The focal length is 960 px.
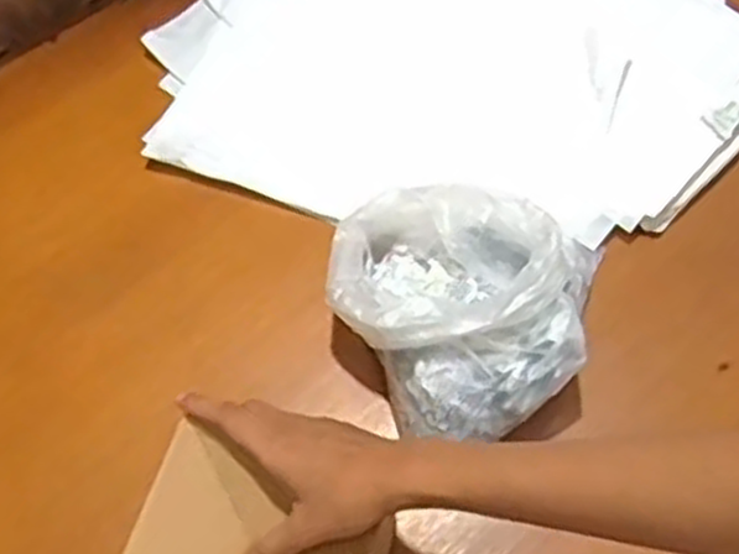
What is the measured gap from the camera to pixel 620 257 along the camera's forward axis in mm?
747

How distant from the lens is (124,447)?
0.720 meters

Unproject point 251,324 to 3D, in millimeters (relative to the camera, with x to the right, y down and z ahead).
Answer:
(-91, 37, 750)

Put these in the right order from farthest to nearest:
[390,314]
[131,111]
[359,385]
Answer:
1. [131,111]
2. [359,385]
3. [390,314]

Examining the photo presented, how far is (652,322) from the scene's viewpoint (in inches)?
28.57

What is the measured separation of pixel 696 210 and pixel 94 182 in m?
0.492

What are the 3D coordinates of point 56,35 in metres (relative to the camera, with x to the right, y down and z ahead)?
(-0.284, -0.220, 0.889)

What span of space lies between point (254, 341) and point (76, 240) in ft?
0.562

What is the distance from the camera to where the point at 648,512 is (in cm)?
46.8

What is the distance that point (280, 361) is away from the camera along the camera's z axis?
0.736m

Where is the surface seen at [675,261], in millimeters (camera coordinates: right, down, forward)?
(240, -12, 747)

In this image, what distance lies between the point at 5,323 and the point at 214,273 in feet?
0.544

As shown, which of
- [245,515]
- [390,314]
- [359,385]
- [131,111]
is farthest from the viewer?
[131,111]

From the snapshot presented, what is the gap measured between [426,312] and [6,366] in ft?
1.097

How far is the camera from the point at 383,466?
54.0cm

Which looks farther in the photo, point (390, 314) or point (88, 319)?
point (88, 319)

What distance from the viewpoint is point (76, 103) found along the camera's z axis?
0.853 metres

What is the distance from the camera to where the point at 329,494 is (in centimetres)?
54.9

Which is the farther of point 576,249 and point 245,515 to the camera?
point 576,249

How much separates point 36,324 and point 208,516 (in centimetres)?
25.7

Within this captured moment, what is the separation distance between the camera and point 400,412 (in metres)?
0.695

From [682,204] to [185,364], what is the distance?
0.411 m

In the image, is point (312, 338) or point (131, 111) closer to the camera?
point (312, 338)
